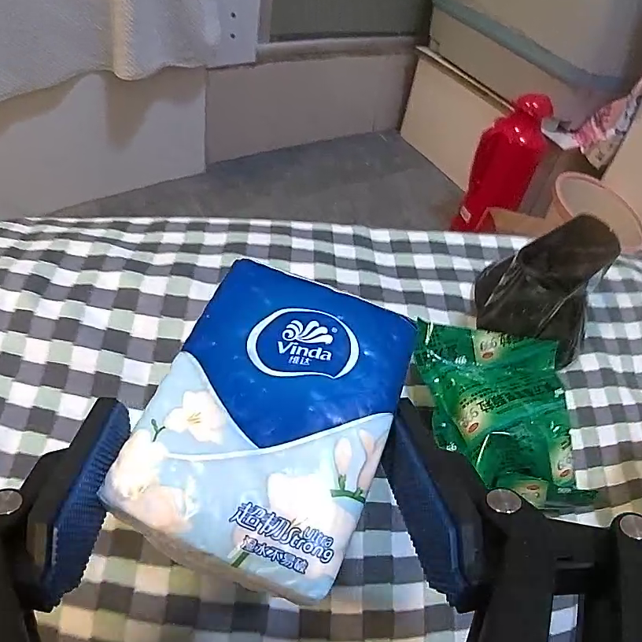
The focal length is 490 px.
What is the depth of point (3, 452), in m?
0.145
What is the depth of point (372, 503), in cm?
14.7
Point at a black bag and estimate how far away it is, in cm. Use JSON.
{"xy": [530, 293], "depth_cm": 16.5}
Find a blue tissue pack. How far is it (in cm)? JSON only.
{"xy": [246, 466], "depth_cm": 9.3}
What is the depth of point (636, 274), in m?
0.220
